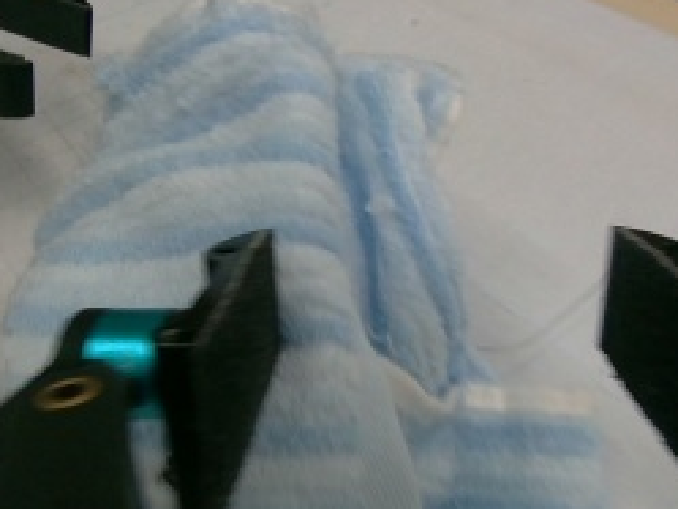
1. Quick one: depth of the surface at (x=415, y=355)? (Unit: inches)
6.4
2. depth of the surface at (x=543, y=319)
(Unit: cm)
20.4
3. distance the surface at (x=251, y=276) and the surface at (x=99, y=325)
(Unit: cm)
2.2
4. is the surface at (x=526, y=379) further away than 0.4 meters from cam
no
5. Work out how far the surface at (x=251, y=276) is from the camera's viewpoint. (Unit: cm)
8.9
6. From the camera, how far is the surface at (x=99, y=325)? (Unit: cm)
7.7
